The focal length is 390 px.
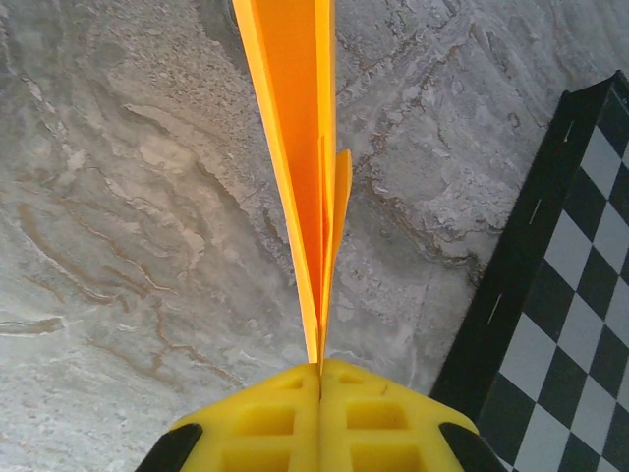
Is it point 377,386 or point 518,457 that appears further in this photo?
point 518,457

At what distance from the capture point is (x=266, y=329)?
0.199 meters

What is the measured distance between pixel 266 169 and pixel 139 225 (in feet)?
0.228

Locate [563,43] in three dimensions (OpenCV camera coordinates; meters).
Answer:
(0.219, -0.171, 0.336)

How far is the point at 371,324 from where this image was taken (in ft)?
0.751

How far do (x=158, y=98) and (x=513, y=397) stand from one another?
252mm

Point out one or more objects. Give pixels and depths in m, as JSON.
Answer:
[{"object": "checkered board", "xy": [570, 296], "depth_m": 0.252}, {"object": "folded paper", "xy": [295, 97], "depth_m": 0.080}]

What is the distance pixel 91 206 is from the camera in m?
0.167

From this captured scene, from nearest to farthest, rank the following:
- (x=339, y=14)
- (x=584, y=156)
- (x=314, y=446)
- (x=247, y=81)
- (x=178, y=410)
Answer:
(x=314, y=446), (x=178, y=410), (x=247, y=81), (x=339, y=14), (x=584, y=156)

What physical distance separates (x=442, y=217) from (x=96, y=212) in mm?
204

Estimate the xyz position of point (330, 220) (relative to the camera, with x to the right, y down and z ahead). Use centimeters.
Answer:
(0.3, -0.3, 8.0)

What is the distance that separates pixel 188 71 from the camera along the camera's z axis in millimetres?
189

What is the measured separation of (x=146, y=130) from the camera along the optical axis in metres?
0.179

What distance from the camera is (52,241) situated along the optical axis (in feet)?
0.524

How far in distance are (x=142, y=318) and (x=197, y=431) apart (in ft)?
0.415

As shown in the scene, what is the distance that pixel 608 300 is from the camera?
10.72 inches

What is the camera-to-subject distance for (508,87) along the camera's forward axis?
0.981 feet

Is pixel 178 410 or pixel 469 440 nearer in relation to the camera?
pixel 469 440
